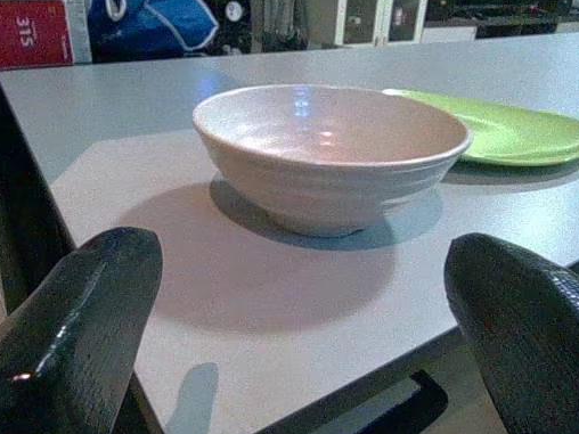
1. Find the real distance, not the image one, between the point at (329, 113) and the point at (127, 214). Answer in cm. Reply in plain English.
Roughly 16.3 centimeters.
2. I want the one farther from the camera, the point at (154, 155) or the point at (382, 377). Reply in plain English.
the point at (154, 155)
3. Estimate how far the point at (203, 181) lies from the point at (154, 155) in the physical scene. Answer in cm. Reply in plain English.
Looks like 7.6 centimeters.
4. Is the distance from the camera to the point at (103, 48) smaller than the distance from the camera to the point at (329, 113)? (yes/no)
No
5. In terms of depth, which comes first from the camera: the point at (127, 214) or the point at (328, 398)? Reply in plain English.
The point at (328, 398) is closest.
